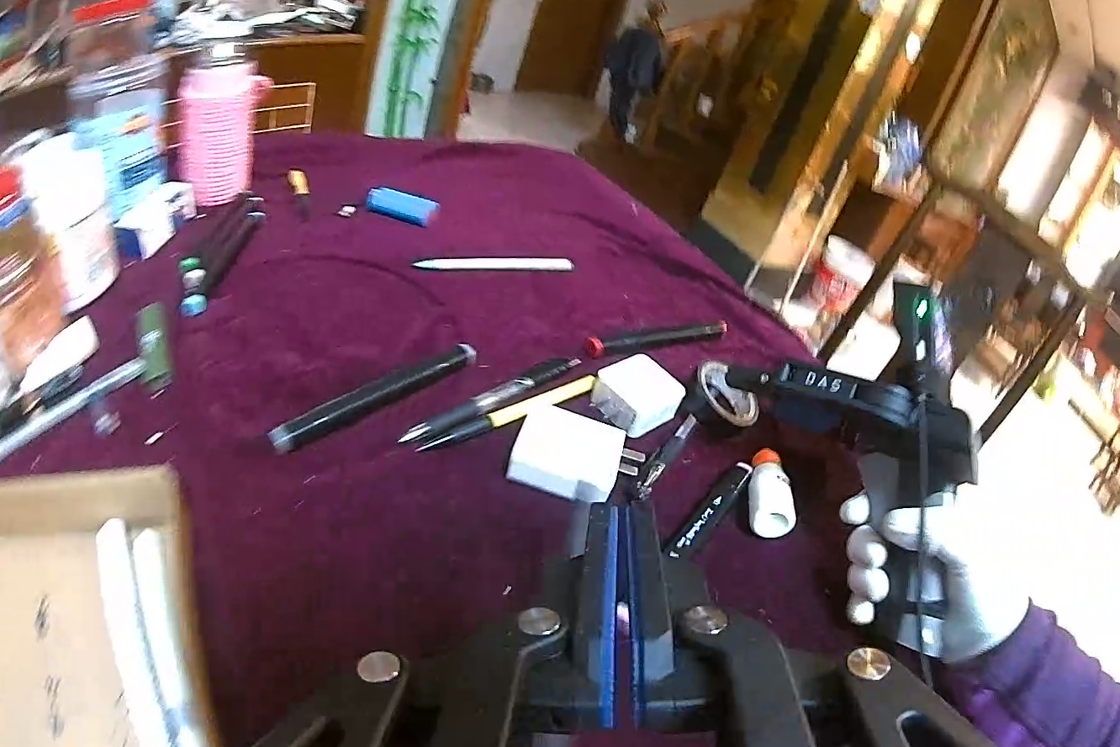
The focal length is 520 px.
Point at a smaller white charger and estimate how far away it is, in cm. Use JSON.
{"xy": [635, 393], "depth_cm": 34.0}
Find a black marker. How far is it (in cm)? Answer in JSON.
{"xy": [691, 537], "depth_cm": 28.3}
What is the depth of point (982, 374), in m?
2.748
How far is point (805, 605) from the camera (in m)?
0.276
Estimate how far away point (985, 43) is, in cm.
201.3
